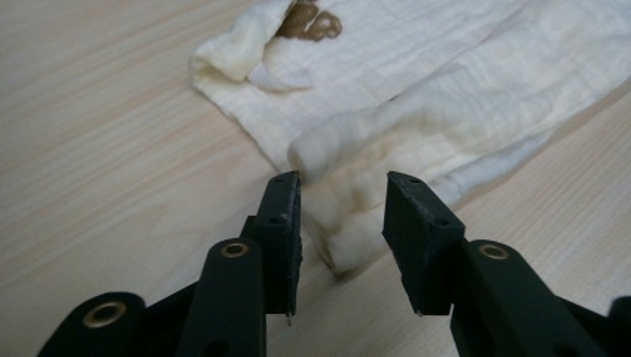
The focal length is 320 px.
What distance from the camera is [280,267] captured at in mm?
75

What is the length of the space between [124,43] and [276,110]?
0.345 feet

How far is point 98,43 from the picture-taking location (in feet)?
0.613

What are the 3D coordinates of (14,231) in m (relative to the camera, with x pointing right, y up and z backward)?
(-0.127, -0.022, -0.135)

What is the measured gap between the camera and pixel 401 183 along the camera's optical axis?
0.299ft

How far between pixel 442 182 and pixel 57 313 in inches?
6.14

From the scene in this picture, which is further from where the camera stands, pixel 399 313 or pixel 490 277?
pixel 399 313

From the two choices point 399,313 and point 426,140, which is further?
point 426,140

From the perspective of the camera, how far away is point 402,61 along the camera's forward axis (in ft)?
0.568

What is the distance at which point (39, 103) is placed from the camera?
0.167 m

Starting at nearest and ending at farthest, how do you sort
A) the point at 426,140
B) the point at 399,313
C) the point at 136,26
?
the point at 399,313, the point at 426,140, the point at 136,26

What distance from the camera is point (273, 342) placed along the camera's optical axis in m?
0.113

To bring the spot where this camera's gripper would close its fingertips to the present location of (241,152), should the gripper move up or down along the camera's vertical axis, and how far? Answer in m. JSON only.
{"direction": "up", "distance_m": 0.020}

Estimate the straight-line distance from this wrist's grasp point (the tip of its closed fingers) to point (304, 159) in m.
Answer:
0.020

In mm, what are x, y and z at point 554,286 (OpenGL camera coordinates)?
(89, -40, -119)

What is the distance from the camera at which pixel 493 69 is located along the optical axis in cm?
16.5

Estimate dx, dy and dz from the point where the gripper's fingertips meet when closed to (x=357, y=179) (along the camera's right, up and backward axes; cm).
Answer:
(0.6, 0.7, -0.8)

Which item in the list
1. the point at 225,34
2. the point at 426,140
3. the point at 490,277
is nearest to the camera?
the point at 490,277

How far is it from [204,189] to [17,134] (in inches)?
4.07

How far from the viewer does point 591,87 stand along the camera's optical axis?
16.2 centimetres

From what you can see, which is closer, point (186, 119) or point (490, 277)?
point (490, 277)

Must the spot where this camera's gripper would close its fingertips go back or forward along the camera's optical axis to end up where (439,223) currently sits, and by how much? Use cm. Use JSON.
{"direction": "back", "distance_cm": 3.9}

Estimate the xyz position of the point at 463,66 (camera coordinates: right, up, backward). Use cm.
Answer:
(7.6, 5.8, -16.5)

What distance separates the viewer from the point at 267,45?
0.181 meters

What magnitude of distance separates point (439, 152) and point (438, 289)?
7.7 centimetres

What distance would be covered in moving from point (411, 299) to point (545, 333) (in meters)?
0.036

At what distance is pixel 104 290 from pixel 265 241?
0.090 meters
